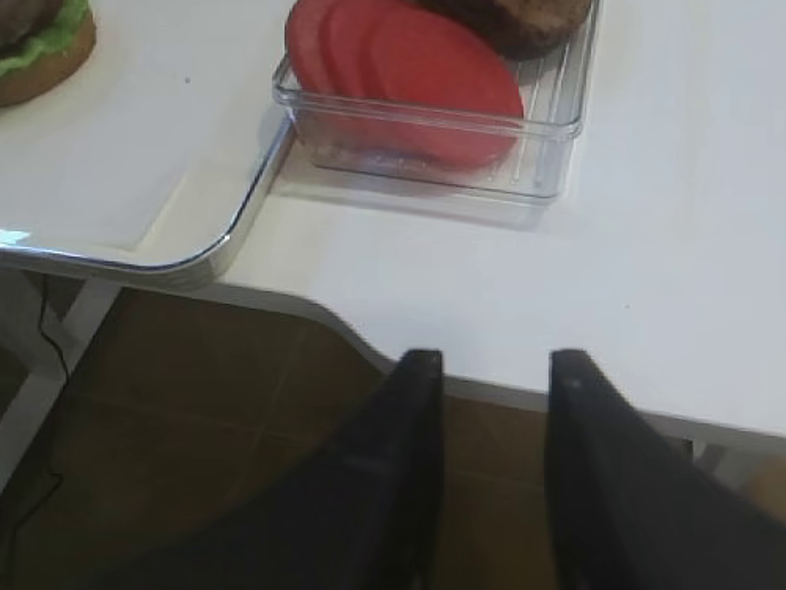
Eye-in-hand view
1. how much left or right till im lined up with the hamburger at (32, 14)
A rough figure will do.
Left 22 centimeters
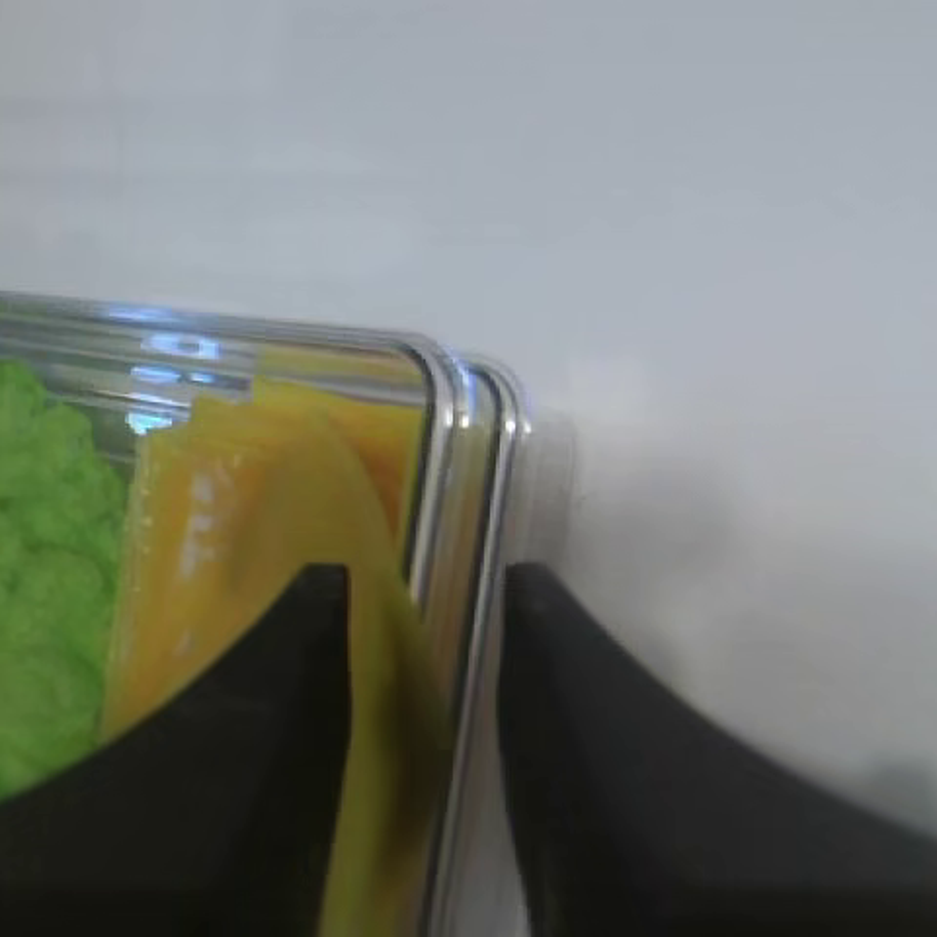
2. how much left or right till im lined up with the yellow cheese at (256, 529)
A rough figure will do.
Left 3 centimeters
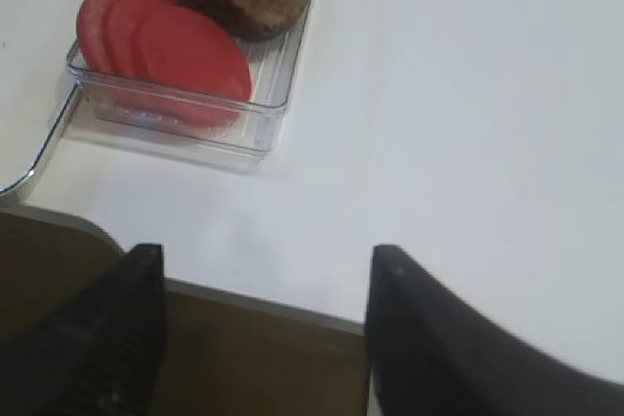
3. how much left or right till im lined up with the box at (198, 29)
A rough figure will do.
Left 4 centimeters
